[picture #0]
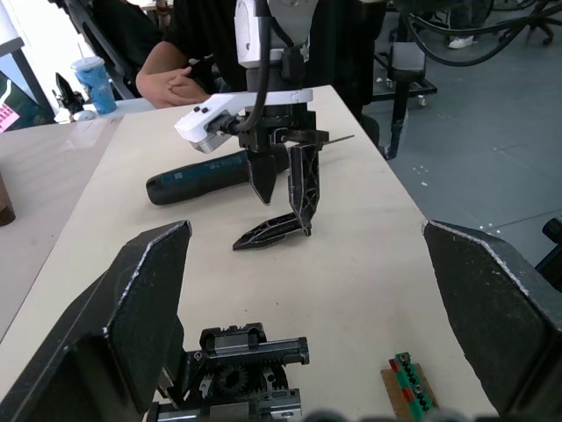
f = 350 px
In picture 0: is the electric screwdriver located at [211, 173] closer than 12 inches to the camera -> No.
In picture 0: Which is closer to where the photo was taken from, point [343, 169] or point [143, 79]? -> Point [343, 169].
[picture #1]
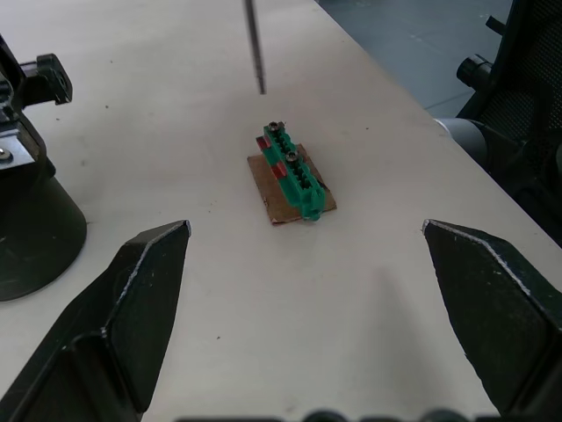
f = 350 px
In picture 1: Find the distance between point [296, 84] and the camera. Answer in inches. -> ~7.8 inches.
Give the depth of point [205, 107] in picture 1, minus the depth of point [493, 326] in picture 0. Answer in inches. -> 4.6 inches.
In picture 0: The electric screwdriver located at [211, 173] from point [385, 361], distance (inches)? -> ~10.3 inches.
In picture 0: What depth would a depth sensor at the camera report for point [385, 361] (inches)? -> ~9.3 inches.
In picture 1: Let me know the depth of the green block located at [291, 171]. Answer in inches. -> ~5.4 inches.
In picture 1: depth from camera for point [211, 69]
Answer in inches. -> ~8.3 inches.
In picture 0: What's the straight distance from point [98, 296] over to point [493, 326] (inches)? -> ~3.1 inches.
